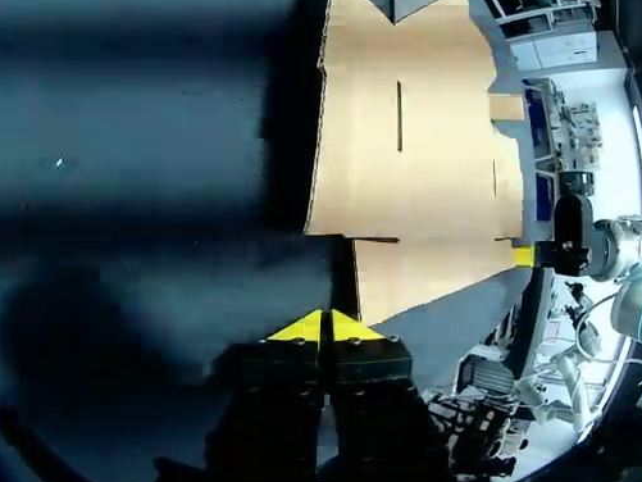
the cardboard seen at column 415, row 158 depth (from camera) (millimetres): 142
sensor-to-surface at column 317, row 228 distance (millimetres): 96
spatial distance the cardboard seen at column 415, row 158 to the surface at column 540, row 285 (millimetres): 1296
the surface at column 346, row 349 distance to camera (millimetres): 81
extra depth of the surface at column 509, row 230 over the surface at column 488, row 248 (millimetres): 42
distance the surface at column 305, row 187 to the surface at column 346, row 349 (millimetres): 60
